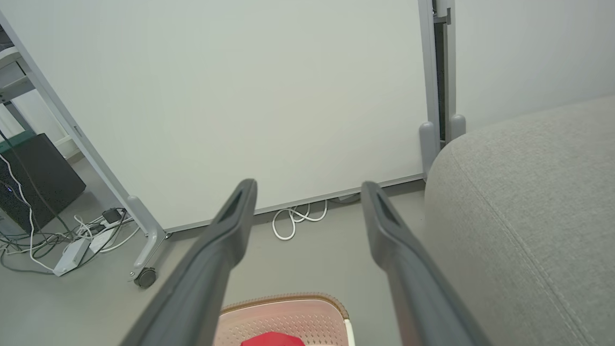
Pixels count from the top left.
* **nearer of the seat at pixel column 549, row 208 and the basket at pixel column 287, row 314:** seat
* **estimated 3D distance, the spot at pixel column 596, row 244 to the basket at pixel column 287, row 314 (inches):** 18
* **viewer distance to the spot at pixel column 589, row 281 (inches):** 7
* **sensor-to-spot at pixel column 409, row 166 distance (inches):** 31
